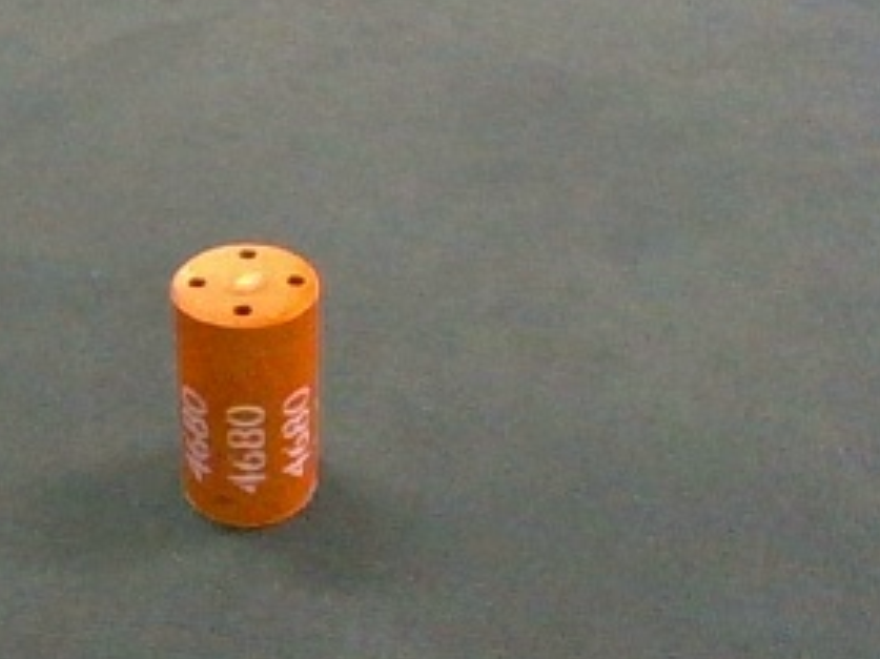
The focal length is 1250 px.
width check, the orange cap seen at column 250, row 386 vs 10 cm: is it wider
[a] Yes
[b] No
b
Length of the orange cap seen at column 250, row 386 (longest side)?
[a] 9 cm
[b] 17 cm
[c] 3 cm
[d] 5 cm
a
